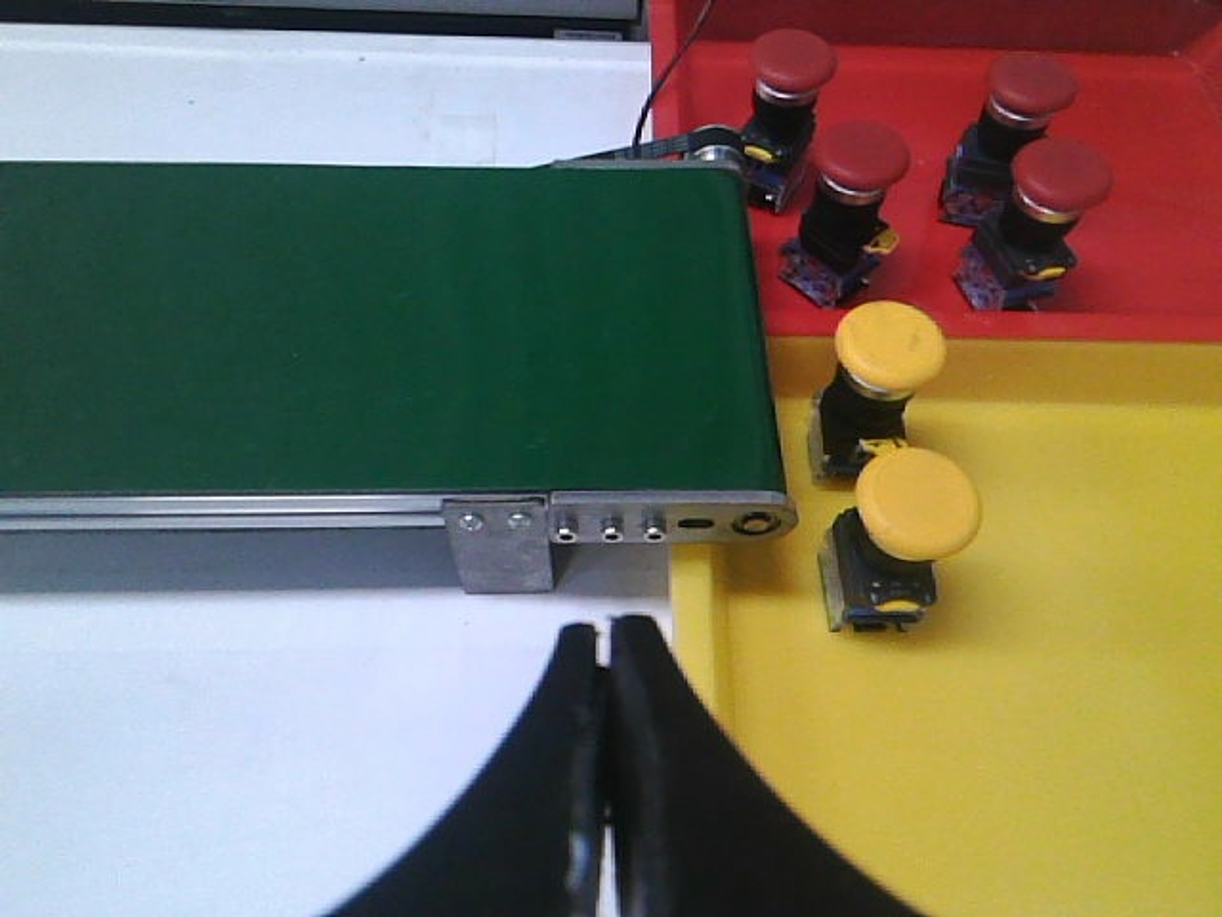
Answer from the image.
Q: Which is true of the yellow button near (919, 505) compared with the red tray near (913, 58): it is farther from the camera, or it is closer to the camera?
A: closer
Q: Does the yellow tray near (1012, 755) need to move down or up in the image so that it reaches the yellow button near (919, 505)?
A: up
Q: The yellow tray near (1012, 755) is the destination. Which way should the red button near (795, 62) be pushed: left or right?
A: right
